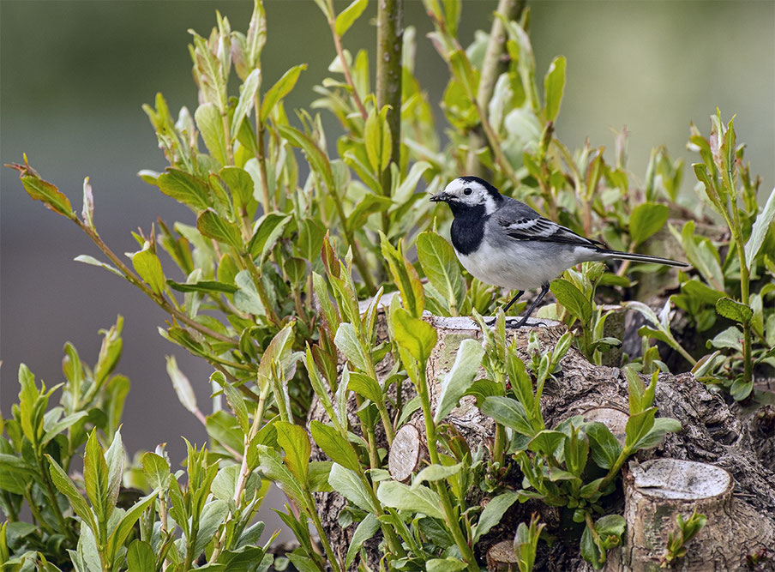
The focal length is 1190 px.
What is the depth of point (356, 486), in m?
0.551
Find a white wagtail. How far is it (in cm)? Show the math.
Location: (518, 241)
Edge pixels: (430, 197), (687, 264)
Span in pixels = √((687 − 430)² + (264 − 197)²) = 266 px
True span ≈ 17.3 cm
Depth = focal length × true span / span in pixels = 1190 × 17.3 / 266 = 77.4 cm
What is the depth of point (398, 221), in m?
0.724
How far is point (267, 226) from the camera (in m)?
0.632
